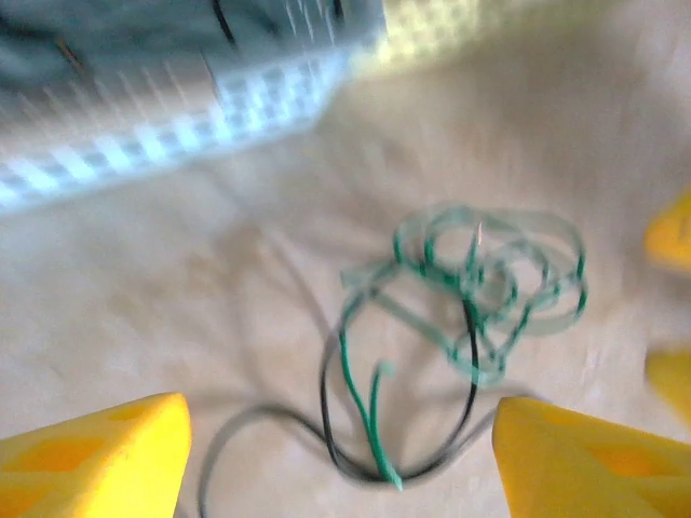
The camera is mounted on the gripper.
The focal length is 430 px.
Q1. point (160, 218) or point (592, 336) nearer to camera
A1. Point (160, 218)

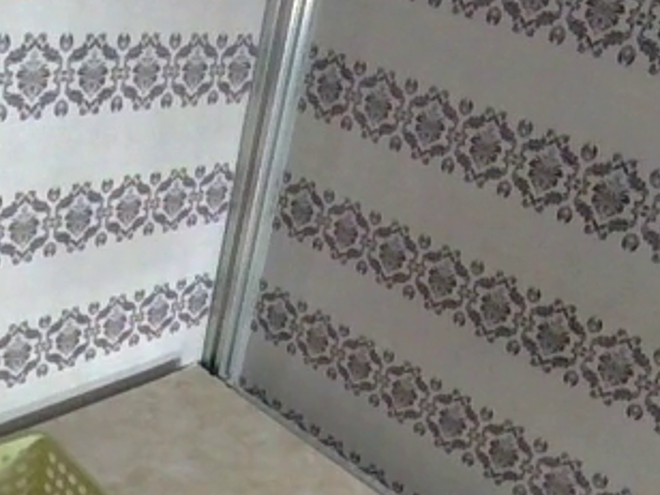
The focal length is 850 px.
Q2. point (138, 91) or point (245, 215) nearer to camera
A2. Point (138, 91)

